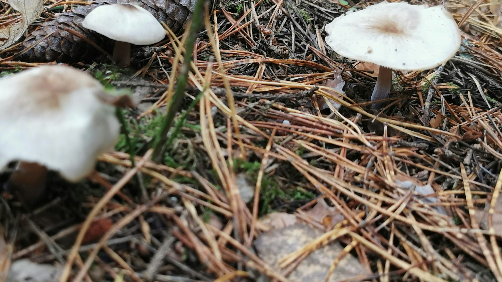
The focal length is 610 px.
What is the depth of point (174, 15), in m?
0.297
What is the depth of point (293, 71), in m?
0.301
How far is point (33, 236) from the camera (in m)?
0.207
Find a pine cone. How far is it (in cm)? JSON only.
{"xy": [69, 22], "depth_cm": 27.8}
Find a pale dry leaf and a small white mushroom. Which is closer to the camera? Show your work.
Pale dry leaf: pixel (313, 261), depth ≈ 21.4 cm
Small white mushroom: pixel (39, 125), depth ≈ 18.3 cm
Compare the depths: 18.3 < 21.4
Closer to the camera: small white mushroom
